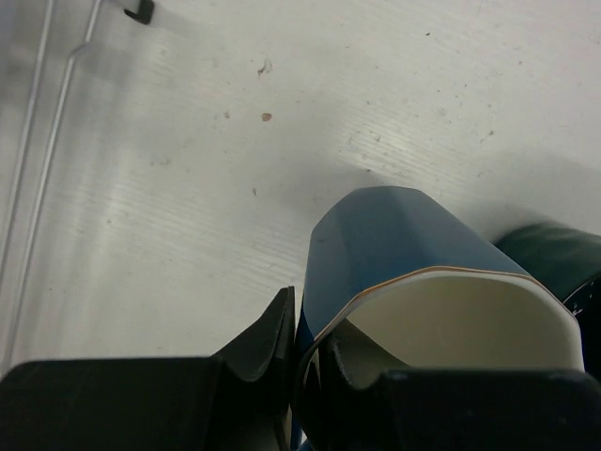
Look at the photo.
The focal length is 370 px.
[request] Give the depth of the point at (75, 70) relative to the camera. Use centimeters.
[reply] 22.0
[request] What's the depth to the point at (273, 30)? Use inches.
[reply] 8.4
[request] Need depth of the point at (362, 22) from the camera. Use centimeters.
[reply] 21.1
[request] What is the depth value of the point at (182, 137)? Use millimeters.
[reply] 230
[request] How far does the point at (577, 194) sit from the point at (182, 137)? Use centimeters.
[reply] 25.5
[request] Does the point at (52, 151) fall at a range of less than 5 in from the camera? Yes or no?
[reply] No
